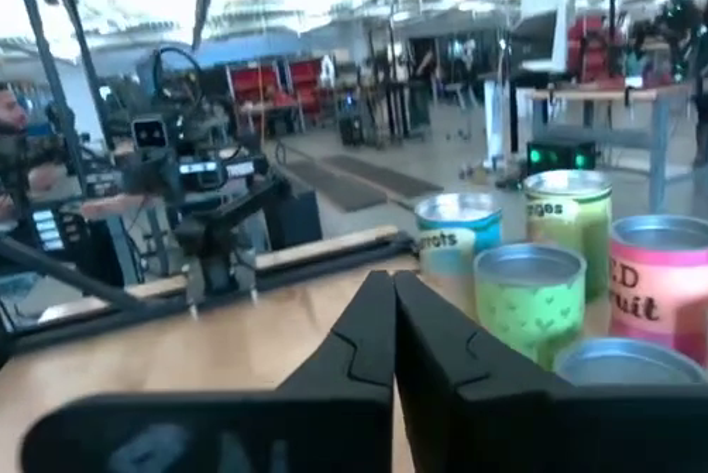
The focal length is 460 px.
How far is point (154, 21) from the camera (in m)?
4.344
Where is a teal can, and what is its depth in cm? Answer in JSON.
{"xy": [457, 216], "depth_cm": 33.7}
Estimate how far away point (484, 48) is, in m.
5.056
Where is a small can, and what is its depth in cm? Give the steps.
Pixel: (611, 360)
Edge pixels: (556, 361), (693, 361)
Apparent span = 693 - 556 = 137 px
Real span ≈ 6.1 cm
Distance = focal length * real span / apparent span = 460 * 6.1 / 137 = 20.5 cm
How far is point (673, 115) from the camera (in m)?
2.870
